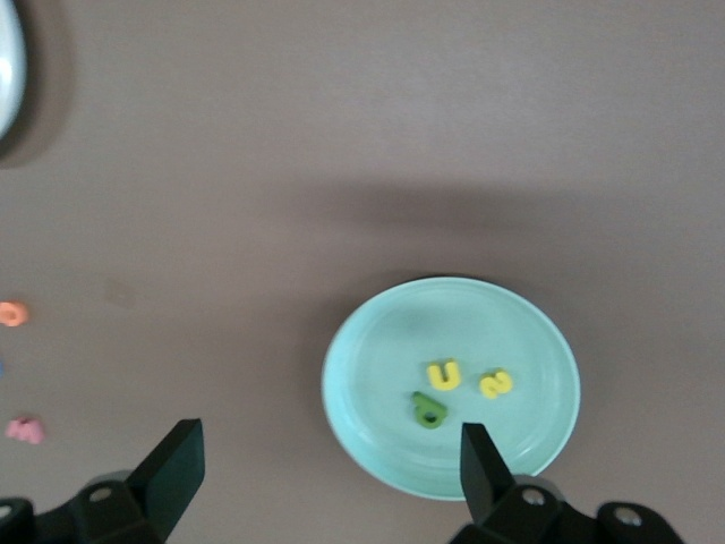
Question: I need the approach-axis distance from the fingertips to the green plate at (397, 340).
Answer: 19.6 centimeters forward.

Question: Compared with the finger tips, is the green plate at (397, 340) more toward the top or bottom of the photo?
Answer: Top.

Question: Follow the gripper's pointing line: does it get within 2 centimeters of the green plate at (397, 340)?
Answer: No.

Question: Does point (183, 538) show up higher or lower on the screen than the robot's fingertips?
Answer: Lower.

